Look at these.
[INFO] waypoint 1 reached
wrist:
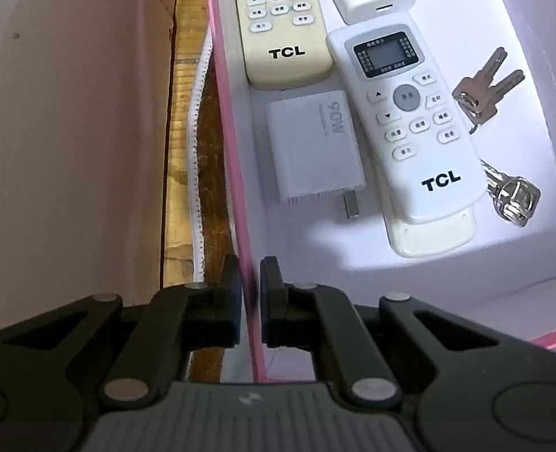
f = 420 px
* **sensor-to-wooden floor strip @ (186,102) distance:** 26.0 cm.
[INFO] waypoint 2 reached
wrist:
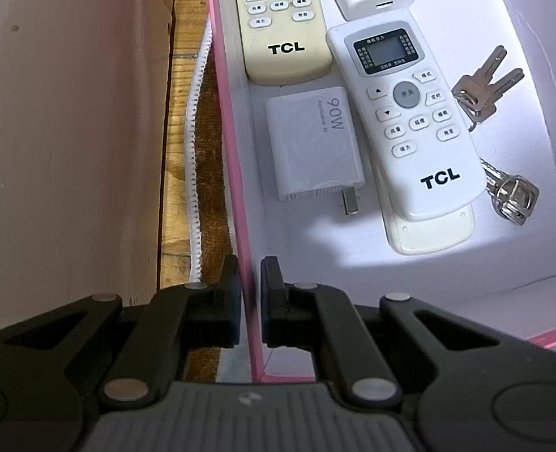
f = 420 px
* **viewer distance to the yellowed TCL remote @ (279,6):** 23.9 cm.
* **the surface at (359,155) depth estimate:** 22.2 cm.
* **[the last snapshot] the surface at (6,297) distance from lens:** 11.3 cm.
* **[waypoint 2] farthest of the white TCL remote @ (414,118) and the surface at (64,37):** The white TCL remote @ (414,118).
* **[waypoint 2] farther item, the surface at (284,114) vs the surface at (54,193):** The surface at (284,114).
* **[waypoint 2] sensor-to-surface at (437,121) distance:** 21.1 cm.
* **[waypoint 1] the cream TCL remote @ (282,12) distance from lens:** 24.1 cm.
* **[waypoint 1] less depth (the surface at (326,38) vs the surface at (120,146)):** The surface at (120,146).
